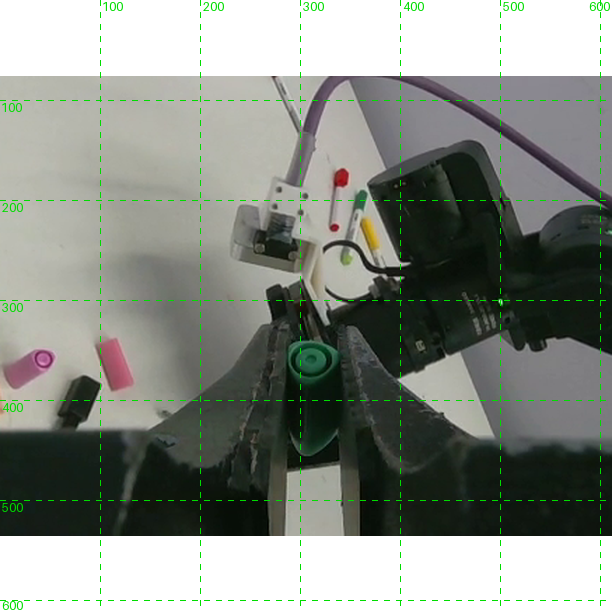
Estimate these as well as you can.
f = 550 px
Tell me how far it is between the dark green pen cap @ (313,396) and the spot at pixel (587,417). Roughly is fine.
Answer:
The Euclidean distance from the dark green pen cap @ (313,396) to the spot at pixel (587,417) measures 711 mm.
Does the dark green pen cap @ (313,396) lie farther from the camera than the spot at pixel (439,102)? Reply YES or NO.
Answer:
NO
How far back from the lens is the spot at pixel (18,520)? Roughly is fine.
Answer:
Relative to the camera, the spot at pixel (18,520) sits at a depth of 32 mm.
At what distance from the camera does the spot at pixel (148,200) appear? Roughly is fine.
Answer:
From the lens, the spot at pixel (148,200) is about 413 mm away.
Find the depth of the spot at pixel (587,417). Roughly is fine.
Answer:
The spot at pixel (587,417) lies at roughly 716 mm from the camera.
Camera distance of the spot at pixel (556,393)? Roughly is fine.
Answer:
The depth of the spot at pixel (556,393) is 736 mm.
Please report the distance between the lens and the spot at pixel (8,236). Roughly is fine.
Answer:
In camera coordinates, the spot at pixel (8,236) has a depth of 318 mm.
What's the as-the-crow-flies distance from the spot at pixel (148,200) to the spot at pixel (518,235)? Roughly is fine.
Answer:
The spot at pixel (148,200) and the spot at pixel (518,235) sit about 265 mm from each other.
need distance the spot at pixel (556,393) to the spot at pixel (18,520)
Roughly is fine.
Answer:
The distance from the spot at pixel (556,393) to the spot at pixel (18,520) is 794 mm.
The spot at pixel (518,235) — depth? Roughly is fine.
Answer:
Measured from the camera, the spot at pixel (518,235) is 320 mm away.
